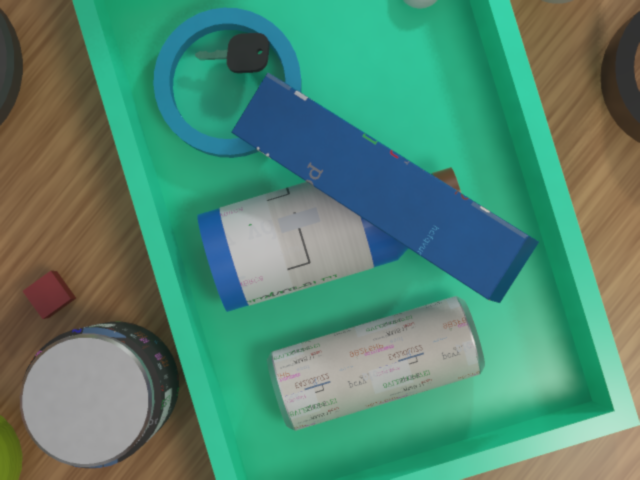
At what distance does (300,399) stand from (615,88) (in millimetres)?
285

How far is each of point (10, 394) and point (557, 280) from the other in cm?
37.3

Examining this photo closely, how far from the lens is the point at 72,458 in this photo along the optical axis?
0.812 metres

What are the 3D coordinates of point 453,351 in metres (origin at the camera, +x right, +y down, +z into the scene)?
(0.084, 0.070, 0.891)

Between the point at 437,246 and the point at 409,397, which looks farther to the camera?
the point at 409,397

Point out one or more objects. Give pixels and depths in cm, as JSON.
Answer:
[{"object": "key", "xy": [242, 53], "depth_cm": 92.0}, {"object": "box", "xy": [385, 189], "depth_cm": 83.9}]

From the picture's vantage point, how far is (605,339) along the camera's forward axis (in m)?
0.872

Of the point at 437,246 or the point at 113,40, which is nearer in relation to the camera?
the point at 437,246

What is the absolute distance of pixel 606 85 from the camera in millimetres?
934

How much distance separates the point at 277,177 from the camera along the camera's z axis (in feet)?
3.106

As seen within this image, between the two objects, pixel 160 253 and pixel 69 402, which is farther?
pixel 160 253

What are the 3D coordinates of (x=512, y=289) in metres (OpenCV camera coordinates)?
(0.129, 0.033, 0.945)

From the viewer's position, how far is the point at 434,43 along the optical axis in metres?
0.949

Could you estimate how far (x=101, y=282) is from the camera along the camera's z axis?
948 millimetres

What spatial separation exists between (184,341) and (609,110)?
0.325 meters

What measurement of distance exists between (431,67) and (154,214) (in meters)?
0.217

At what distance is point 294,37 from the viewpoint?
949 mm

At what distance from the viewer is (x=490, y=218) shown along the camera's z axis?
81.6 cm
